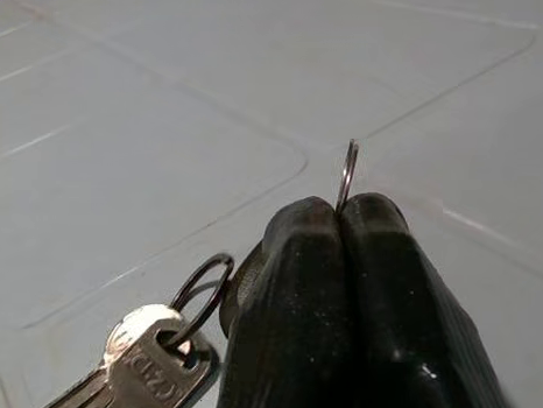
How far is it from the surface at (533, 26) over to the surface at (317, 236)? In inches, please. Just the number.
6.6
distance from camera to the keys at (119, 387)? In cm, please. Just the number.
10.8
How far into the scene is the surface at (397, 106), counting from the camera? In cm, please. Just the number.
16.6
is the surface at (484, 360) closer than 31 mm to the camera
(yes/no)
No
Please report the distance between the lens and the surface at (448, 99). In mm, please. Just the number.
161
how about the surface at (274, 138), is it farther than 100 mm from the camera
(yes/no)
Yes
